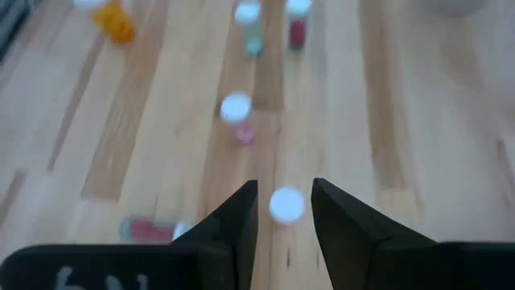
**Question:** To separate the white cap at (286, 200) from the orange bottle at (109, 16) by inserting the gripper between them, on which side of the white cap at (286, 200) does it enter in the image, left or right?
**Answer:** Left

**Question:** In normalised coordinates running from -1 at the left edge to +1 at the right edge, is the orange bottle at (109, 16)'s horizontal coordinate positive or negative?
**Answer:** Negative

**Question:** Working up from the photo's lower edge, would the white cap at (286, 200) be met sooner than the orange bottle at (109, 16)?
**Answer:** Yes

**Question:** Were the two exactly the same model, which would appear tinier in this gripper's view, the white cap at (286, 200) or the orange bottle at (109, 16)?
**Answer:** The orange bottle

**Question:** To focus on the orange bottle at (109, 16) instead of the white cap at (286, 200), should a photographer set the lens nearer or farther?
**Answer:** Farther

